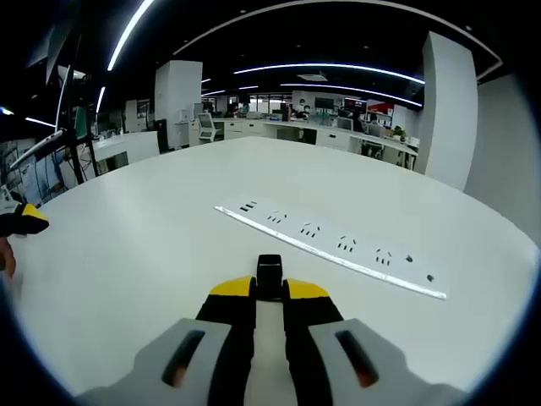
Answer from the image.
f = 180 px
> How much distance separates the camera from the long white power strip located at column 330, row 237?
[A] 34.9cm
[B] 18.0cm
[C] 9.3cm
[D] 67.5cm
[B]
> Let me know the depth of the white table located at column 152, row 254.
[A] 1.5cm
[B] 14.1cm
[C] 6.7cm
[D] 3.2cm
[B]
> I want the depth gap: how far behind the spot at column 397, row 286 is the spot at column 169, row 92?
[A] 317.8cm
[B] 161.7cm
[A]
